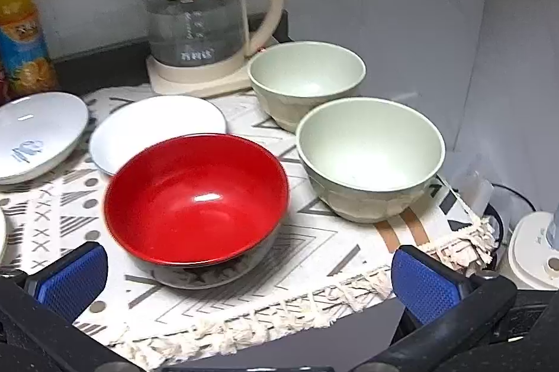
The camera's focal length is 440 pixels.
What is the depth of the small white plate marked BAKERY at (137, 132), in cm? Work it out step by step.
True size ~ 16.8 cm
Endpoints: (89, 151), (213, 104)
Size in the image = sqrt((213 - 89)**2 + (151 - 104)**2) = 133 px
Depth = focal length * true size / size in the image = 440 * 16.8 / 133 = 55.6 cm
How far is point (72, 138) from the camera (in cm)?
56.2
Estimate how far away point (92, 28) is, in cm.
70.7
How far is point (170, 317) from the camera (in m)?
0.361
